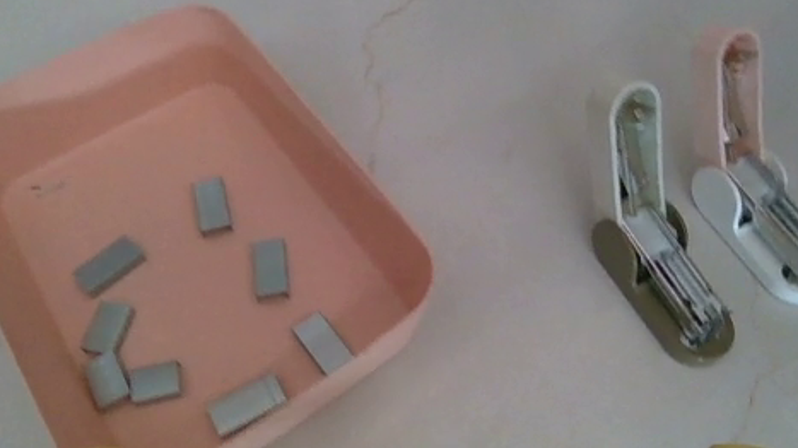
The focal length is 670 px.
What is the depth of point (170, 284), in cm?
27.0
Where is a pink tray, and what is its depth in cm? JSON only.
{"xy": [404, 259], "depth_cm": 25.4}
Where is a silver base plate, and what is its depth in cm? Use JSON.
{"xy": [658, 250], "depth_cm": 25.7}
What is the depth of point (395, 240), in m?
0.253
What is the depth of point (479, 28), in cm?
34.8
